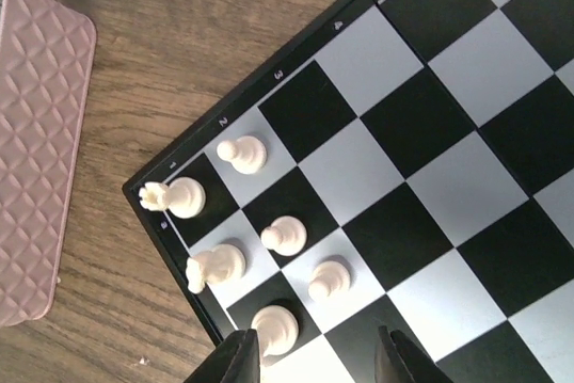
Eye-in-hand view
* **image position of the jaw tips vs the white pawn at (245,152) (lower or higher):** lower
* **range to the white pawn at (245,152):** 0.168 m
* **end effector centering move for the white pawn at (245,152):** 0.028 m to the left; 0.020 m up
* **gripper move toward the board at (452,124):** 0.052 m to the right; 0.032 m up; 0.084 m forward
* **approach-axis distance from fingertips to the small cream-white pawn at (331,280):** 0.059 m
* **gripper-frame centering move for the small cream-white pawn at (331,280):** 0.006 m to the right; 0.021 m down
